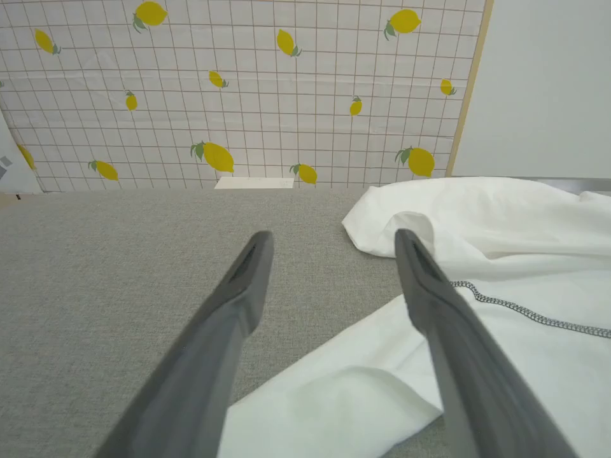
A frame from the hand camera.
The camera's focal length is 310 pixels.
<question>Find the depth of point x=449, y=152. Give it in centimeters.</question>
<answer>Approx. 87.8 centimeters.</answer>
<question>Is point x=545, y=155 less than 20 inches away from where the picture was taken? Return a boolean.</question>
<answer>False</answer>
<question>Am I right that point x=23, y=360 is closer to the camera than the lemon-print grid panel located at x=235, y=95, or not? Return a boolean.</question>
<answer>True</answer>
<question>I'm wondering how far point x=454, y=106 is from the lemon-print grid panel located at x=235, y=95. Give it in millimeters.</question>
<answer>Approx. 583 millimeters.</answer>
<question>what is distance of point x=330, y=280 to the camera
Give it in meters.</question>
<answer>Approx. 0.260 meters.</answer>
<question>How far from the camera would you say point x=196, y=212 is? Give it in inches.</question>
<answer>Approx. 14.2 inches.</answer>
